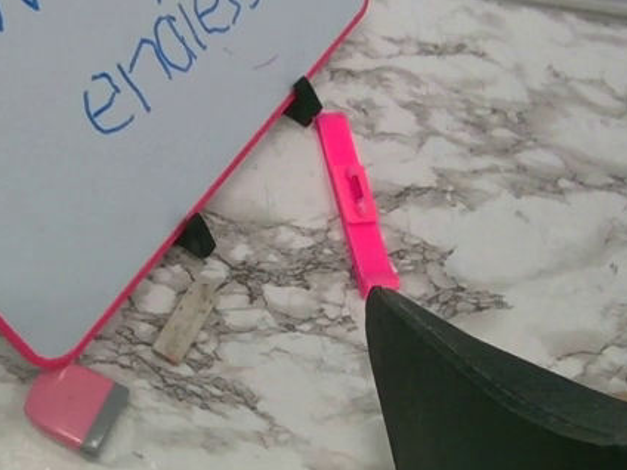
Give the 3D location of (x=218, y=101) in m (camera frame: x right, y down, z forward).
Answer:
(-0.066, -0.091, 0.432)

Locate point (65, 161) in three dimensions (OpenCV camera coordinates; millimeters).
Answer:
(-138, -41, 338)

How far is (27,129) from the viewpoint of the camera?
1.037 feet

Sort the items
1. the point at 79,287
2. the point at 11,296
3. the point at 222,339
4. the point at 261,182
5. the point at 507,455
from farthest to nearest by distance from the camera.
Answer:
1. the point at 261,182
2. the point at 222,339
3. the point at 79,287
4. the point at 11,296
5. the point at 507,455

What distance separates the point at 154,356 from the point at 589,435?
0.36 metres

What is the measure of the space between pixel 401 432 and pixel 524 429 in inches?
1.92

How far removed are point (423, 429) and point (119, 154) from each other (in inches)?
11.65

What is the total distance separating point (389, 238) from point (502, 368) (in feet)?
1.29

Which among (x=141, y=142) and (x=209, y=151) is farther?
(x=209, y=151)

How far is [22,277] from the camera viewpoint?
0.33 metres

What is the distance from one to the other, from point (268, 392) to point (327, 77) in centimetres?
27.7

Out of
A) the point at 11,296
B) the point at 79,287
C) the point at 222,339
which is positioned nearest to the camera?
the point at 11,296

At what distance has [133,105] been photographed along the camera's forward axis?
14.67 inches

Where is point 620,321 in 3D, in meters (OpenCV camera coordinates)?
(0.224, 0.064, 0.521)

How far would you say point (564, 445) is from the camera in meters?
0.08

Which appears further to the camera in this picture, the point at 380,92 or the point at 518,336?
the point at 380,92

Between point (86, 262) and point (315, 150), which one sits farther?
point (315, 150)

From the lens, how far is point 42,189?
0.33 metres

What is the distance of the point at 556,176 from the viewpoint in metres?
0.57

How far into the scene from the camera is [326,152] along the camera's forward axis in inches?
19.92

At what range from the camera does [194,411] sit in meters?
0.39

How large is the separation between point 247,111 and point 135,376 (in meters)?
0.20

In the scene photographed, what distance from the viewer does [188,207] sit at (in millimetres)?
423
